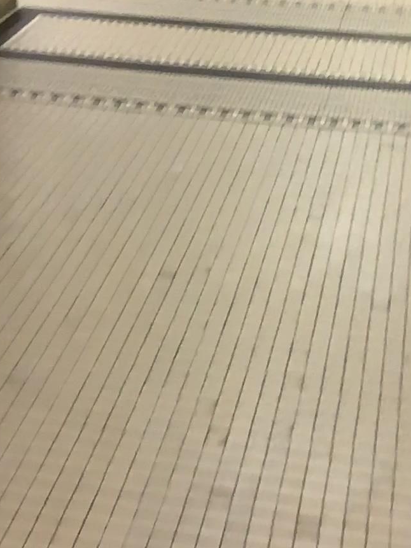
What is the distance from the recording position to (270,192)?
3.13 m

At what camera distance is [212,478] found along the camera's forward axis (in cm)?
203

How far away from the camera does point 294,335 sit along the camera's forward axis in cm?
246

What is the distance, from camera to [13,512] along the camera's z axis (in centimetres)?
196

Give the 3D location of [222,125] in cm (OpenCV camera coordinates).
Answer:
(6, -53, 358)

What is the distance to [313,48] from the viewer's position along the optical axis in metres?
4.32

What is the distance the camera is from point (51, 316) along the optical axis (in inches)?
99.7

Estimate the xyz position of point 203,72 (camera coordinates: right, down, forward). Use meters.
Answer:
(-0.01, -0.80, 4.03)

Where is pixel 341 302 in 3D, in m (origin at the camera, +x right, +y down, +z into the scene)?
(0.35, 0.07, 2.59)

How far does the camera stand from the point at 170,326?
2.50 meters

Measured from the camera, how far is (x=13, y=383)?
230 cm

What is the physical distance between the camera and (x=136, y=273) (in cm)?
271
